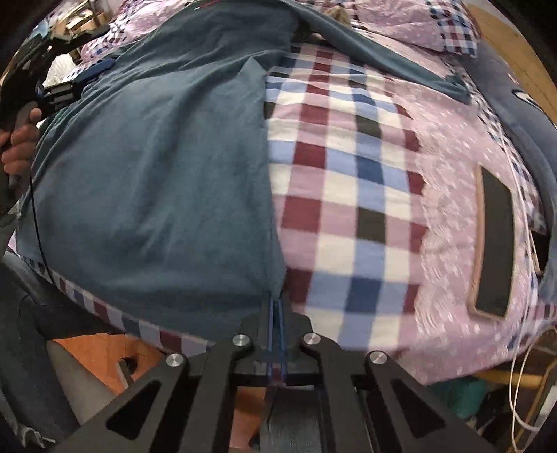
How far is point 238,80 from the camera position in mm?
183

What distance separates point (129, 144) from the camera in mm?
155

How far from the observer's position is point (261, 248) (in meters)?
0.128

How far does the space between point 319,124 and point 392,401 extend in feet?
0.623

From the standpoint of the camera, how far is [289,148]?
15.4cm

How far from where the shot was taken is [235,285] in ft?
0.405

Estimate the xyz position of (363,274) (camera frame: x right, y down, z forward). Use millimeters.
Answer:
(58, 21, 131)

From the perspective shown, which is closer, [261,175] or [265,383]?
[265,383]

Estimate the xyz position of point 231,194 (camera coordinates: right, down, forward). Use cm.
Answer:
(-2.9, -3.2, 14.2)

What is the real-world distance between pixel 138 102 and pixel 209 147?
13.8cm

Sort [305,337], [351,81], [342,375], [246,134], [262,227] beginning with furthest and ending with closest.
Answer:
[351,81] > [246,134] > [262,227] > [305,337] > [342,375]

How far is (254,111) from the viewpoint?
162mm

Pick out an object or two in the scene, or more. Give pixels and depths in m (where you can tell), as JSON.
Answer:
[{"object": "shirt", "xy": [167, 157], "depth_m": 0.150}, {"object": "white cable", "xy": [522, 366]}, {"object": "dark phone", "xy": [494, 244]}]

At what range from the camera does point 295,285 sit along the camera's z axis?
0.423ft

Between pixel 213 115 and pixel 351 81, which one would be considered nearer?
pixel 213 115

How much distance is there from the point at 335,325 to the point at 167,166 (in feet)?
0.557

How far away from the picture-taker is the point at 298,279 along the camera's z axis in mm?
130

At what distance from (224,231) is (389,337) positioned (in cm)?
13.2
